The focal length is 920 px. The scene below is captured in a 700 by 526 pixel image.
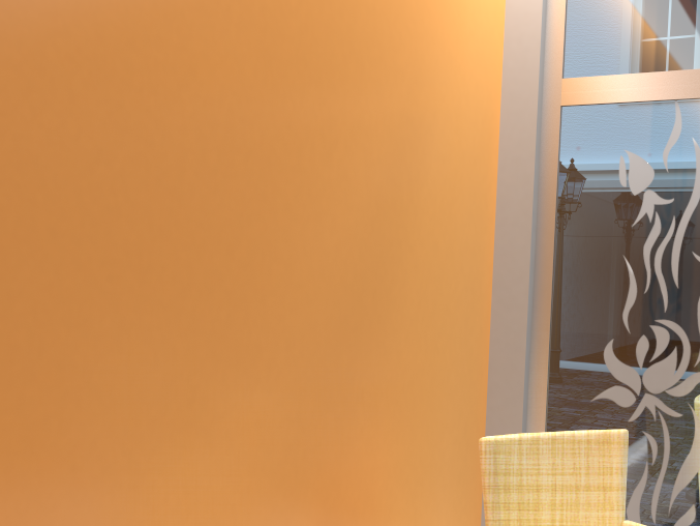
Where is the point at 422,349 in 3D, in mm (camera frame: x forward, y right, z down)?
(4188, 327, 393)

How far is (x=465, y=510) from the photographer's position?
477cm

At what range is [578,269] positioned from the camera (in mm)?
4873

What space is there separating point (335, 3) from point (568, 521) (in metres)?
2.16

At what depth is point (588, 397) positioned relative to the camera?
4.83 m

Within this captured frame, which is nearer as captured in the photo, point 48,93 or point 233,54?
point 48,93

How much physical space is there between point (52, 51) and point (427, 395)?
261cm

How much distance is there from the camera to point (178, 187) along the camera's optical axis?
2.60 m

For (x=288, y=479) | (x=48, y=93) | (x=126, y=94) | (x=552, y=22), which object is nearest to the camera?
(x=48, y=93)

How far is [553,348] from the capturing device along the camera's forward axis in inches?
194

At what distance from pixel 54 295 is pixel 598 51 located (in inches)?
139

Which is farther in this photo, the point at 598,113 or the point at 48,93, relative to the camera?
the point at 598,113

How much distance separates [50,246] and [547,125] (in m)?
3.37

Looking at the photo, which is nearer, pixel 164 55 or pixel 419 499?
pixel 164 55

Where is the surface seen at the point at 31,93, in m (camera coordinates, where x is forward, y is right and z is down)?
(2.10, -0.74, -0.39)

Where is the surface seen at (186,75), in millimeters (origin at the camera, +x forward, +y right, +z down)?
(2614, -468, -536)

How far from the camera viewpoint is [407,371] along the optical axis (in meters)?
4.05

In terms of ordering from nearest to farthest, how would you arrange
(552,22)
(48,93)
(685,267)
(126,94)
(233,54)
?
(48,93), (126,94), (233,54), (685,267), (552,22)

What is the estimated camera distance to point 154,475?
8.33 feet

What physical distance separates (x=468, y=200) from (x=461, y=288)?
442mm

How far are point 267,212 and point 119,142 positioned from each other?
0.73 m

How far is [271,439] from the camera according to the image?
3077mm

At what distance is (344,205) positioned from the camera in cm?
349
